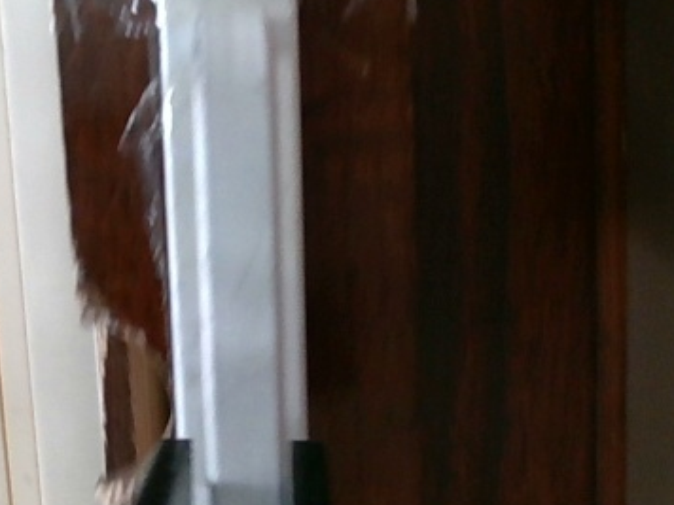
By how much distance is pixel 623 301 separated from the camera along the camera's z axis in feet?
1.04

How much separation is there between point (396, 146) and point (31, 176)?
0.548 feet

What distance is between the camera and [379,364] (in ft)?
0.63

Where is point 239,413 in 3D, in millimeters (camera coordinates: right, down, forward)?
(-21, 33, 154)

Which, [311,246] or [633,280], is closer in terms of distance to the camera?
[311,246]

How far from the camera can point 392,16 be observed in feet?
0.58

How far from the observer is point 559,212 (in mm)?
310

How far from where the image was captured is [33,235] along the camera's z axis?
283 mm

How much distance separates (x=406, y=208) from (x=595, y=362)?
171 millimetres

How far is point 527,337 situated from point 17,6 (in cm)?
24.5

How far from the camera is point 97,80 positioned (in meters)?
0.17

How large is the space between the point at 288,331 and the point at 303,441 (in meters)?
0.02

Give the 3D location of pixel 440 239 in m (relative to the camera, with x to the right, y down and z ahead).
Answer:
(0.042, -0.006, 0.304)

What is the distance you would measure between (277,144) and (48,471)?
21.2cm

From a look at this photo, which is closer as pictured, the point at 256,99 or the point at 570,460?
the point at 256,99

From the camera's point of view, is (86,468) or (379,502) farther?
(86,468)

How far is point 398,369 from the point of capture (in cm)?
19.2

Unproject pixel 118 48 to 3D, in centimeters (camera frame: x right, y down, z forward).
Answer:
(-5.1, -4.8, 16.6)

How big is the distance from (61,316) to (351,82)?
17.2 centimetres

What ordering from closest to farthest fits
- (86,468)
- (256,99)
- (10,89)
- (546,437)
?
(256,99)
(10,89)
(86,468)
(546,437)

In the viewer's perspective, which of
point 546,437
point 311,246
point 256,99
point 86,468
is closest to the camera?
point 256,99

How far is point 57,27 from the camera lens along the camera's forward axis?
0.16m

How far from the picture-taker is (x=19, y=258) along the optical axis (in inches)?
11.17
